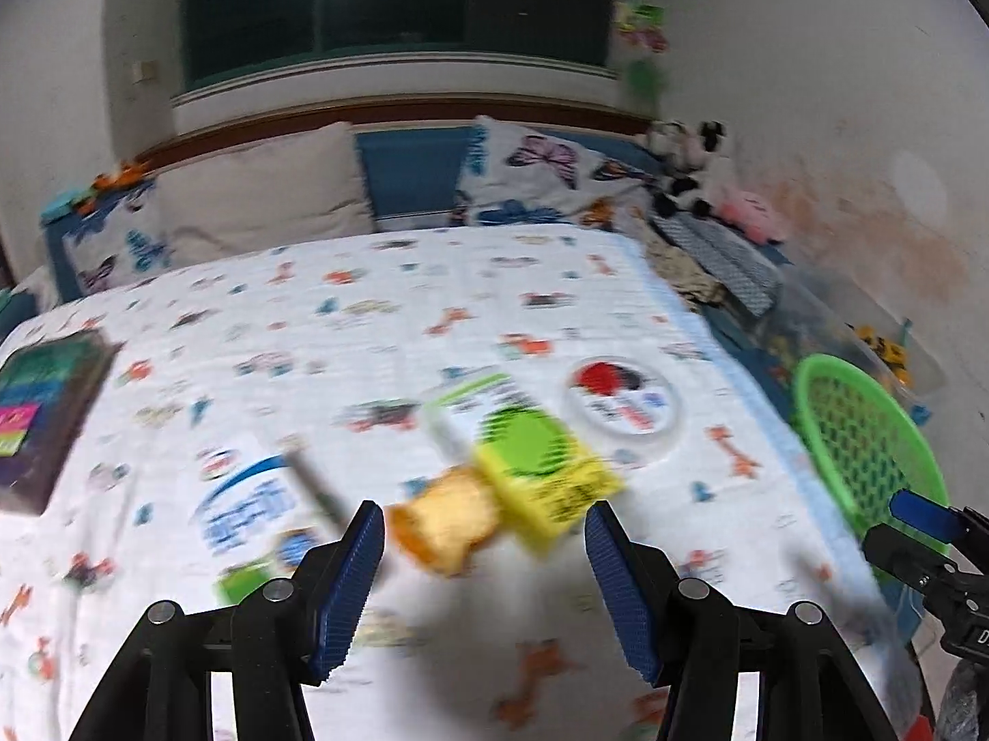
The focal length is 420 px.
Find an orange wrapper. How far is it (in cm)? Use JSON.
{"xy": [446, 526], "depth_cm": 20.1}
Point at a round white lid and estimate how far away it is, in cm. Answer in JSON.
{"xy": [626, 400], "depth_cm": 28.0}
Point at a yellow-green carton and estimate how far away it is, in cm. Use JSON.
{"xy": [538, 461], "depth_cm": 20.6}
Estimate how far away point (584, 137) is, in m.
1.127
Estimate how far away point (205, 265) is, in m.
0.460
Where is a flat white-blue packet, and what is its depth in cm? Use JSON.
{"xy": [244, 492], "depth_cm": 18.4}
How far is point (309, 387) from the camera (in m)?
0.300
